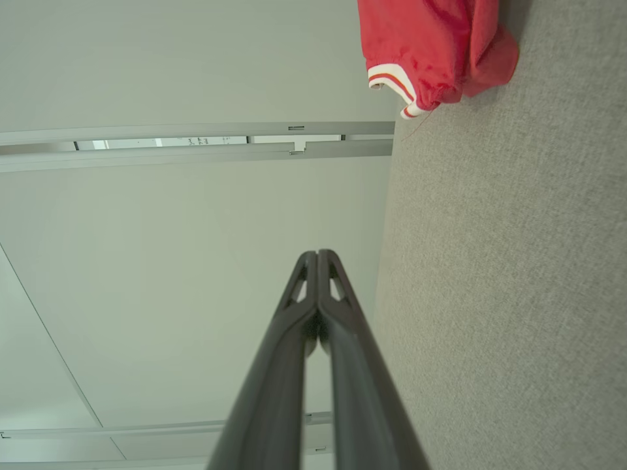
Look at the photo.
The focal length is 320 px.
Operator: If I'm looking through this camera, how far away is the spot at column 484, row 217? Give it in m. Answer in JSON.
Robot: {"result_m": 0.213}
Operator: Where in the image can you see the garment? Answer in JSON.
Robot: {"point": [431, 53]}
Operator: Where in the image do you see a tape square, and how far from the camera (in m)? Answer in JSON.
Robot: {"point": null, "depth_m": null}
